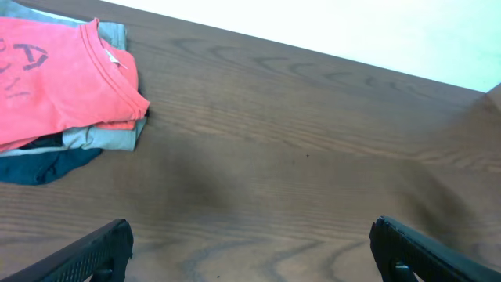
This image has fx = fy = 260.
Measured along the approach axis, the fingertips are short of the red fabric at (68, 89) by 24.5 centimeters.
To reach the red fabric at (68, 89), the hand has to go left.
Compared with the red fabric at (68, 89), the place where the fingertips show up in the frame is lower.
